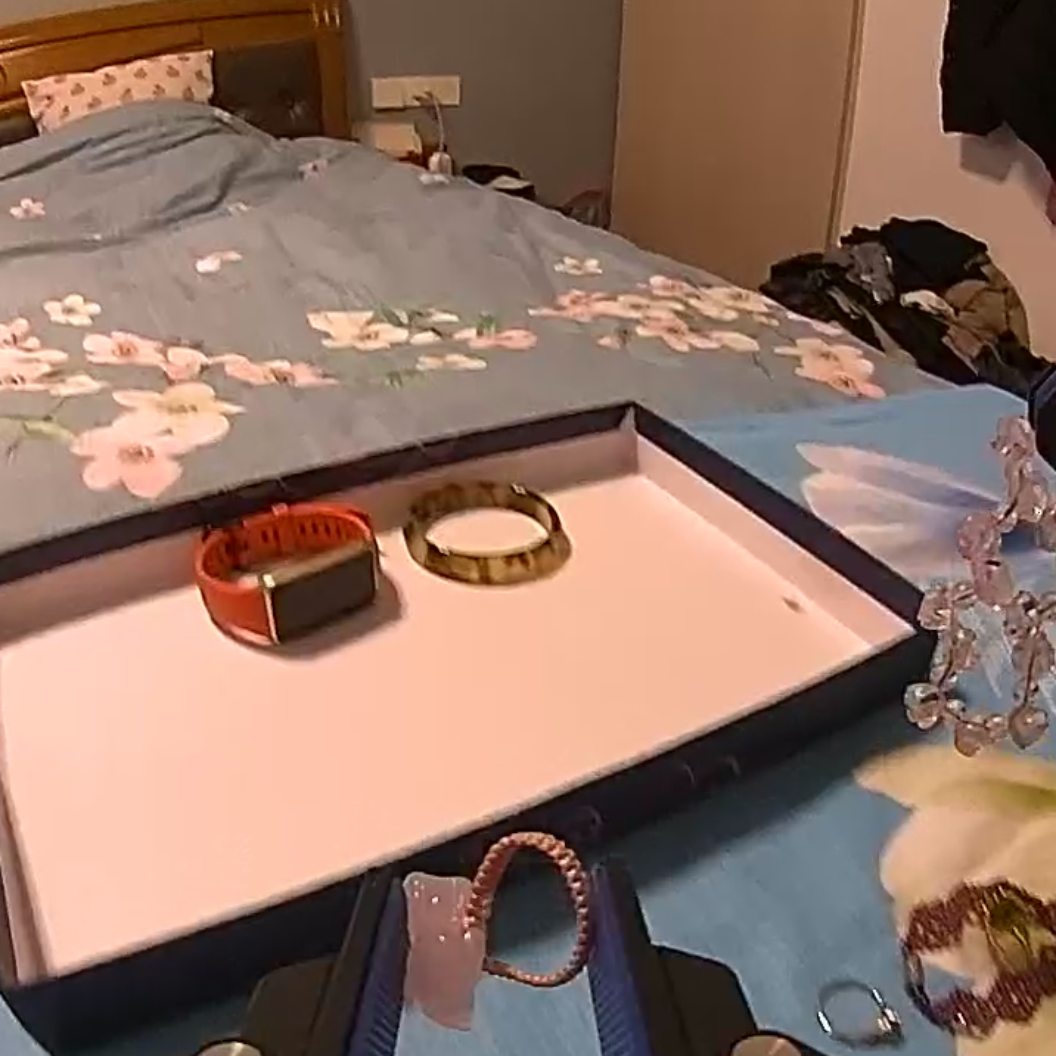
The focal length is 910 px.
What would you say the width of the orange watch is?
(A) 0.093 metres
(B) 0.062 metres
(B)
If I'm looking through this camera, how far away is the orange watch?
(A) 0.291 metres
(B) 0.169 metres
(A)
